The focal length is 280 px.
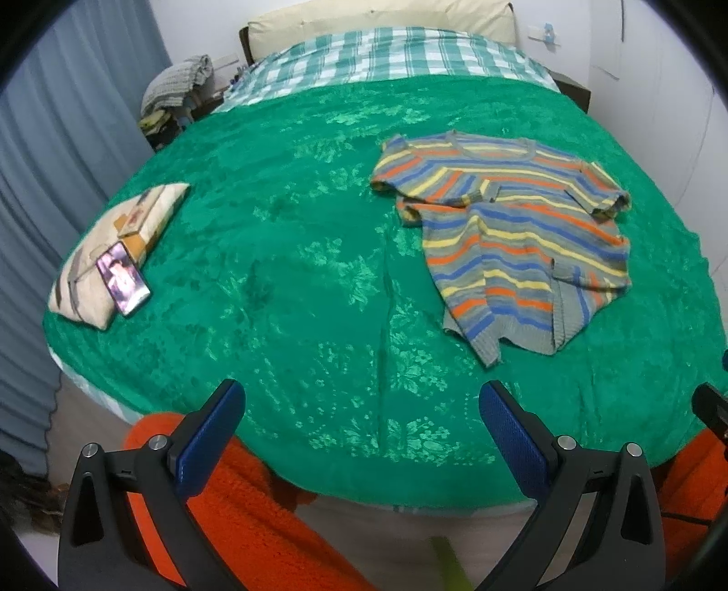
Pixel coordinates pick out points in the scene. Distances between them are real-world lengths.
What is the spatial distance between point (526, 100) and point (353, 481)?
1019mm

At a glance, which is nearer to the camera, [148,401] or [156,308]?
[148,401]

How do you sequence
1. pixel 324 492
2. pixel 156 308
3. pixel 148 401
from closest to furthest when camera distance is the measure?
pixel 324 492 → pixel 148 401 → pixel 156 308

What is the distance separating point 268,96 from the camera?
3.237ft

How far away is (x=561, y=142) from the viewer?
43.8 cm

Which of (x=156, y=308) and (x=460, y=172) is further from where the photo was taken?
(x=460, y=172)

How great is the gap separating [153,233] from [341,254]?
16.24 inches

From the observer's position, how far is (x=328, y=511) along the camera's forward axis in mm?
569

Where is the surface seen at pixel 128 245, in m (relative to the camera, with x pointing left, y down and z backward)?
(0.457, -0.106, -0.404)

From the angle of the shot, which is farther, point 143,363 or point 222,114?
point 222,114

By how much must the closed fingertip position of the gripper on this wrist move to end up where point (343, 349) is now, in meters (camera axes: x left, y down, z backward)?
(0.017, 0.016, -0.149)

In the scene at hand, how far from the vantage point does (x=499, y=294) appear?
0.276m

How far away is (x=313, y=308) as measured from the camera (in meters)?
0.310

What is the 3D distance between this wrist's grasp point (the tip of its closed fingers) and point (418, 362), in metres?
0.144

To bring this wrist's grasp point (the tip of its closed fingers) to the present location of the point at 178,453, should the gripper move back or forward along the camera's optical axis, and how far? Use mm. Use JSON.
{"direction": "back", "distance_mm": 71}

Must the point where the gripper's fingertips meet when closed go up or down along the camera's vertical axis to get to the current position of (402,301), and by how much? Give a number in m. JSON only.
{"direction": "up", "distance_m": 0.032}

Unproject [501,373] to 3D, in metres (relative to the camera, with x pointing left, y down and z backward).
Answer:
(-0.136, 0.072, -0.239)

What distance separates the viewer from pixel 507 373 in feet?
0.780

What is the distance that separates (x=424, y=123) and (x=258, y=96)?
1044 mm

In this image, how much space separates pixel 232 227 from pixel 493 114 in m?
0.654

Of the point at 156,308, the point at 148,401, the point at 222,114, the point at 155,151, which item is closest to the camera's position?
the point at 148,401

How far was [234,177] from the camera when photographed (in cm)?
51.7

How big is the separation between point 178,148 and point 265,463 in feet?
3.718

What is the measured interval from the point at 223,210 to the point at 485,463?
54.3 cm

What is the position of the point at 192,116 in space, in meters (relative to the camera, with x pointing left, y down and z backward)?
(1.251, -1.365, -1.469)

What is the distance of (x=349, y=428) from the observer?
9.58 inches

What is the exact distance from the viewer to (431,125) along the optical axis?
51.0cm
